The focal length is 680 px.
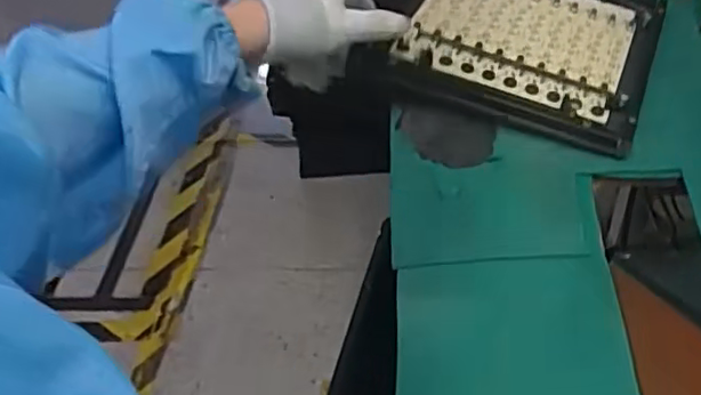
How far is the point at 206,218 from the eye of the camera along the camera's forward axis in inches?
63.52

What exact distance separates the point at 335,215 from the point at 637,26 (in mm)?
974

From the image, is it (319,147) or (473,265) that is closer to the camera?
(473,265)

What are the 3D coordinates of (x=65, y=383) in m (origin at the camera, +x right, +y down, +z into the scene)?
(-0.123, 0.083, 0.333)

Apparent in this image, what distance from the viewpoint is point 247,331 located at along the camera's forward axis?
1.395 m

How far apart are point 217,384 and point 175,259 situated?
33.7 centimetres

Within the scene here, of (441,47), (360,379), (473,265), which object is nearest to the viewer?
(473,265)

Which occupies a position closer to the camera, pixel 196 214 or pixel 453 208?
pixel 453 208

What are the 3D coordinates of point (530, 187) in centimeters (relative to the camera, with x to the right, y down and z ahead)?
(14.1, -0.8, 52.2)

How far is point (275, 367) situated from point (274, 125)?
63.7cm

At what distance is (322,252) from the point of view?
1.476 metres

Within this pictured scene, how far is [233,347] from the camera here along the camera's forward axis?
53.87 inches

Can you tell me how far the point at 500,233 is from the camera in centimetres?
49.2

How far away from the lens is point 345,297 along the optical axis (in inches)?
55.18

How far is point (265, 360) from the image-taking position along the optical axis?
1346 millimetres

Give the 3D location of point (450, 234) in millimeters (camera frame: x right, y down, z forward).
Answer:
(73, 27, 492)

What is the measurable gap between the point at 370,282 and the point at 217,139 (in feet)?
2.765

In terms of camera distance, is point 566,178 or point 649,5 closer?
point 566,178

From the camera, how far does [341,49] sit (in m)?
0.563

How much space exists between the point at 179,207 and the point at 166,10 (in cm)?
123.2

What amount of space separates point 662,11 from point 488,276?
398 millimetres

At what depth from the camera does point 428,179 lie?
526 millimetres

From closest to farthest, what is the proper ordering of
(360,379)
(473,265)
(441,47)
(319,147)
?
(473,265)
(441,47)
(360,379)
(319,147)
